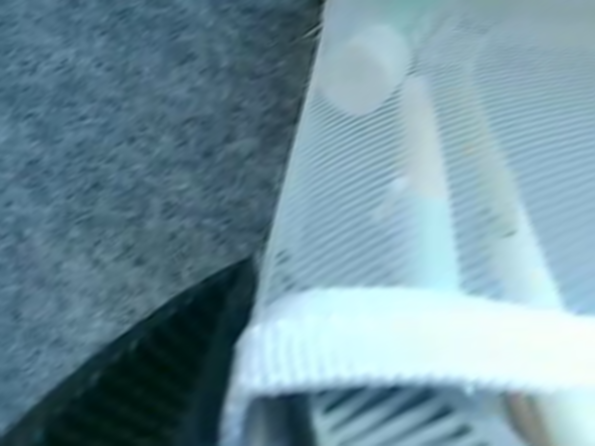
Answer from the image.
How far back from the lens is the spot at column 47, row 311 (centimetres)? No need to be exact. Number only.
27
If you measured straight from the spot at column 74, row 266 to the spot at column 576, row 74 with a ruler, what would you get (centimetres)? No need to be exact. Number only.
19
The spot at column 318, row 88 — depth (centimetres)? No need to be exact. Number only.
27
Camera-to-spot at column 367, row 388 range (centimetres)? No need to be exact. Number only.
11
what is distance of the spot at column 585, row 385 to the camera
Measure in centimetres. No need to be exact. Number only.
10
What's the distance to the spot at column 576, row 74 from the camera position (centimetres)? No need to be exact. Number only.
28
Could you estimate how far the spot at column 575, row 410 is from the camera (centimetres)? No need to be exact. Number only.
12
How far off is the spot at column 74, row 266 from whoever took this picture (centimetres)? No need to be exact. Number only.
27
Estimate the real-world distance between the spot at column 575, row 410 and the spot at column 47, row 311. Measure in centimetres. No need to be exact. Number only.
20
